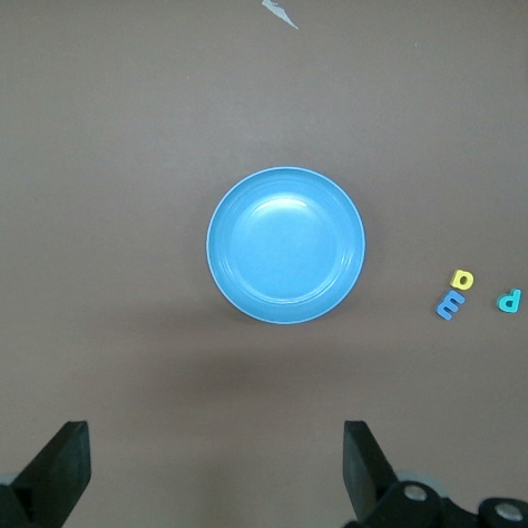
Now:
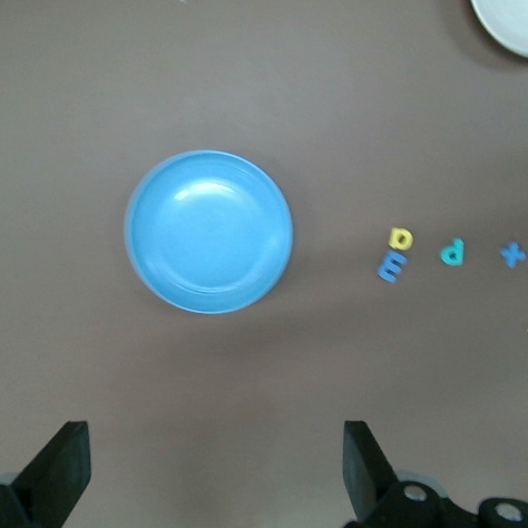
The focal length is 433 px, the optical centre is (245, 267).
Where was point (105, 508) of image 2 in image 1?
[128, 502]
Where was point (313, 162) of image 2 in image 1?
[393, 195]
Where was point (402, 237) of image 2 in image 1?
[464, 279]
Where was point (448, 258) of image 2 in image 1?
[504, 306]
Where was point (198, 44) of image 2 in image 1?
[306, 70]
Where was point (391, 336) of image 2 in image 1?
[438, 372]
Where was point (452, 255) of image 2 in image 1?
[509, 303]
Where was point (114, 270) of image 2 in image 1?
[185, 266]
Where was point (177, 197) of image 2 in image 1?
[261, 208]
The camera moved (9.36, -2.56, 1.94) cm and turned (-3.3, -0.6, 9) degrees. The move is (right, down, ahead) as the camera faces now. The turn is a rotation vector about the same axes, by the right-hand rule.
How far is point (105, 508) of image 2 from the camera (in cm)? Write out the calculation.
Same point in image 1: (128, 502)
Lens distortion: small
Without the rotation = (128, 502) rotated by (3.3, 0.6, -9) degrees = (171, 485)
Parallax in x = 171 − 105 = 66 px
Pixels from centre = 171 − 245 = -74 px
Depth = (focal length × move right − pixels from centre × move ahead) ÷ parallax = (433 × 9.36 − (-74) × 1.94) ÷ 66 = (4052.88 − (-143.56)) ÷ 66 = 4196.44 ÷ 66 = 63.6 cm
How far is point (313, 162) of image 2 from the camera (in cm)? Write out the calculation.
Same point in image 1: (393, 195)
Lens distortion: small
Without the rotation = (393, 195) rotated by (3.3, 0.6, -9) degrees = (385, 146)
Parallax in x = 385 − 313 = 72 px
Pixels from centre = 385 − 245 = 140 px
Depth = (focal length × move right − pixels from centre × move ahead) ÷ parallax = (433 × 9.36 − 140 × 1.94) ÷ 72 = (4052.88 − 271.6) ÷ 72 = 3781.28 ÷ 72 = 52.5 cm
